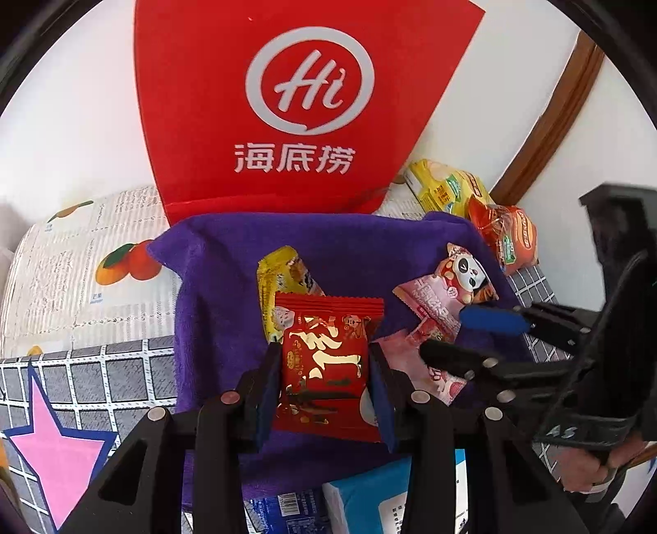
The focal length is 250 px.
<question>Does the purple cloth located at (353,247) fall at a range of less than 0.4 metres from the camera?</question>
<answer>yep</answer>
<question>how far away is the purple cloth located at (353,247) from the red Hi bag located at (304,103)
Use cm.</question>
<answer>About 14.5 centimetres, straight-line.</answer>
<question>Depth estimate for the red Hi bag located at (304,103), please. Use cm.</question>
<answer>13.6 centimetres.</answer>
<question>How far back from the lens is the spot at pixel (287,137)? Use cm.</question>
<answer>Its depth is about 16.0 centimetres.</answer>
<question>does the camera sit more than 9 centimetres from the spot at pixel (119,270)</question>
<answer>yep</answer>
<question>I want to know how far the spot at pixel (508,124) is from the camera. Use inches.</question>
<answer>Maybe 12.8 inches.</answer>
